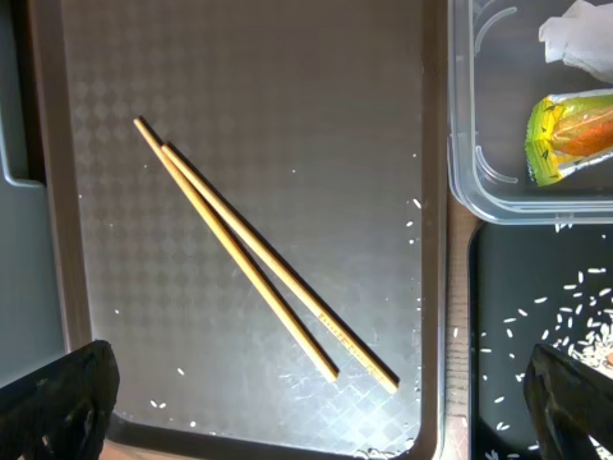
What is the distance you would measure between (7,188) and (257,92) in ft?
0.696

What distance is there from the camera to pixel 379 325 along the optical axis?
283 mm

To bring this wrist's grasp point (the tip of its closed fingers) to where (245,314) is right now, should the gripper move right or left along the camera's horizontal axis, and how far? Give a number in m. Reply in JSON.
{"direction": "left", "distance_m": 0.047}

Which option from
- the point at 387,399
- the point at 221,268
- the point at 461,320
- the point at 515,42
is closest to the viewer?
the point at 515,42

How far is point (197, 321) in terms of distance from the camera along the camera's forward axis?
1.063 feet

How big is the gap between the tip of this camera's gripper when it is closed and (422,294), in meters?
0.192

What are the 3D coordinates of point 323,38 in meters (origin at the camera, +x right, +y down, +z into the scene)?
(0.011, -0.125, 0.270)

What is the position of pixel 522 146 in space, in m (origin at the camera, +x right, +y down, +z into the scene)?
(0.128, -0.050, 0.241)

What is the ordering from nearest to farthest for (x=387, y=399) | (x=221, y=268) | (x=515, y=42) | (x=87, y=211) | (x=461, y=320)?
(x=515, y=42) < (x=461, y=320) < (x=387, y=399) < (x=221, y=268) < (x=87, y=211)

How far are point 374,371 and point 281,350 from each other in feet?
0.227

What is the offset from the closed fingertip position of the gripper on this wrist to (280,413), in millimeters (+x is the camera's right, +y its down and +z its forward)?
(-21, 104, 219)

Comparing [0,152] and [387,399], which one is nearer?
[387,399]

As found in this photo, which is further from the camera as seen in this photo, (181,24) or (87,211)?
(87,211)

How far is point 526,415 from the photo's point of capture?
26.4 centimetres

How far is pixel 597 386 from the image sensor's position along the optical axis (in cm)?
7.1

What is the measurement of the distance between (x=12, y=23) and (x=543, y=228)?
415 millimetres

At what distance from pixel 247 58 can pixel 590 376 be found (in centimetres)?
27.4

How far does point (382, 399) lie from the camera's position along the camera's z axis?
0.947 feet

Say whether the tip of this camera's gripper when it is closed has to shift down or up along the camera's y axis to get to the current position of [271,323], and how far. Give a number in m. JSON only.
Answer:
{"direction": "down", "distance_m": 0.035}

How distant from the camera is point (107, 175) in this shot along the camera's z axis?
12.99 inches

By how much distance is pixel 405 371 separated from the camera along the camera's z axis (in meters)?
0.282

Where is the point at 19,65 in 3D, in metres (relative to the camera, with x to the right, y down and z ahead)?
(-0.229, -0.131, 0.332)

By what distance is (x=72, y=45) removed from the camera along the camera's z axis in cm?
32.4

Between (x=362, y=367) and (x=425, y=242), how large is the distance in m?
0.099

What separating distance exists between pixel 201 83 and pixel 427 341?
9.42 inches

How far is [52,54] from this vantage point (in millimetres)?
330
